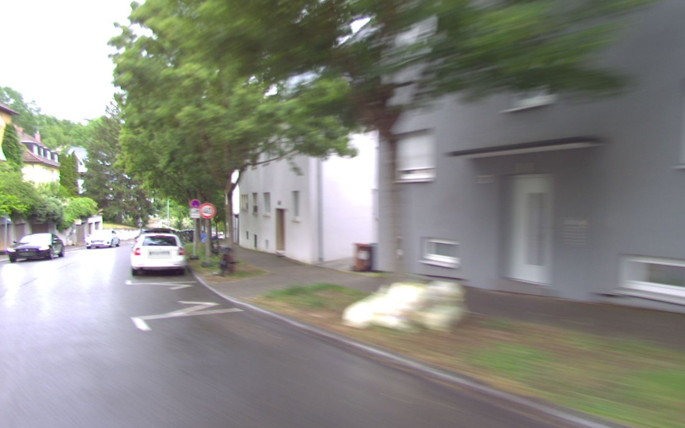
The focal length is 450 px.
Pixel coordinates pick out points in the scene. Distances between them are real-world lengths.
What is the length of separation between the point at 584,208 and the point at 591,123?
4.49 ft

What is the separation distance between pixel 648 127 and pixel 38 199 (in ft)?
134

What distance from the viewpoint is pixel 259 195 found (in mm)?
27959

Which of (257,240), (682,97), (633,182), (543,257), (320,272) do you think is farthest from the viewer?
(257,240)

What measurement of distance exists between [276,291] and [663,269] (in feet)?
23.7

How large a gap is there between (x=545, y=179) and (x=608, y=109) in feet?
5.29

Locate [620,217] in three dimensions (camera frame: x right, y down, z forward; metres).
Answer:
(4.38, 0.05, 6.89)

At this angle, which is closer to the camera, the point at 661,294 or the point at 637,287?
the point at 661,294

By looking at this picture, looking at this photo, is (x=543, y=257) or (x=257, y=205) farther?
(x=257, y=205)

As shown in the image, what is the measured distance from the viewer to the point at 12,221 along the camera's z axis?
114 feet

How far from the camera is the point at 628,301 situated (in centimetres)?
685

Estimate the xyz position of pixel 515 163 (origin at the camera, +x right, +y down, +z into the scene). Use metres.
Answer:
(3.31, -0.94, 8.52)

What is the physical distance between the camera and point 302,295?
945cm

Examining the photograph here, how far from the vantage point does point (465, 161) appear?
31.8ft

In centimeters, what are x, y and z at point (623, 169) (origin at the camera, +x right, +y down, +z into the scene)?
(441, -67, 688)

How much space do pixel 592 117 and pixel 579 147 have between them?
1.63 ft

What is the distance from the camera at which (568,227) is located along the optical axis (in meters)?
7.62

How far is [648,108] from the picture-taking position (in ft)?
21.5

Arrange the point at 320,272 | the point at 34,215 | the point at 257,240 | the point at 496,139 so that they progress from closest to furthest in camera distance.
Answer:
the point at 496,139 < the point at 320,272 < the point at 257,240 < the point at 34,215

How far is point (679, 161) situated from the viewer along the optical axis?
6180mm

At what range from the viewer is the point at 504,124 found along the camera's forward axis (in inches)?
346

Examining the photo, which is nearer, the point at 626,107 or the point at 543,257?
the point at 626,107

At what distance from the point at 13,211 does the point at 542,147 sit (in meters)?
37.3
